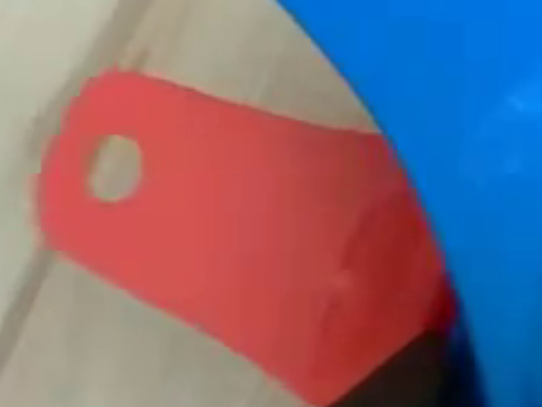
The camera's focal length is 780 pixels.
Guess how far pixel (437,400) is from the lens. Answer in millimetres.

around 84 millimeters

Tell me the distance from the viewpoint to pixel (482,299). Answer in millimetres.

around 81 millimeters

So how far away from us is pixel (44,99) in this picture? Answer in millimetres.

around 171 millimeters

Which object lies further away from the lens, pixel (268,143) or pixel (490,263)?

pixel (268,143)

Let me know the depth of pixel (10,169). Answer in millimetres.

around 172 millimeters

